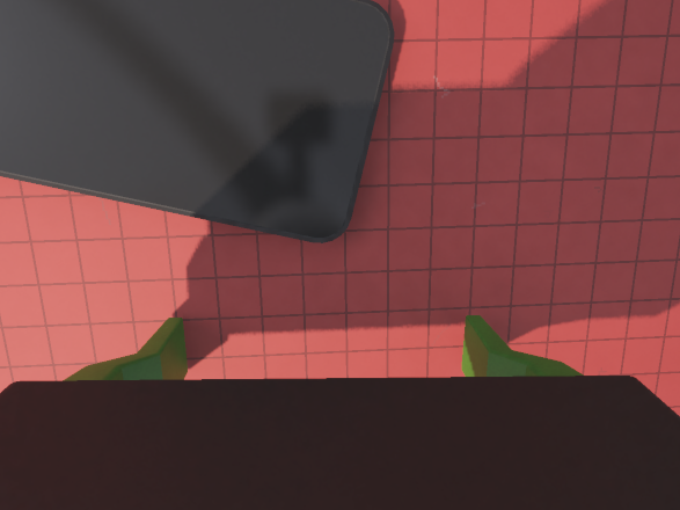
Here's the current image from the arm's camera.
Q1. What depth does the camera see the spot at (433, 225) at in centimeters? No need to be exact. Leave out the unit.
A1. 16

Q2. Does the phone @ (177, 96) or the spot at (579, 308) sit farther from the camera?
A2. spot at (579, 308)

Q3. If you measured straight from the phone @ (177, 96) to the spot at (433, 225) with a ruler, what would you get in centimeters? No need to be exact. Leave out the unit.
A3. 8

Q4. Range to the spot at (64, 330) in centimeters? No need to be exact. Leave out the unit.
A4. 16

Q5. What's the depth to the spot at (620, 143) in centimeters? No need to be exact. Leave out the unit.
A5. 16

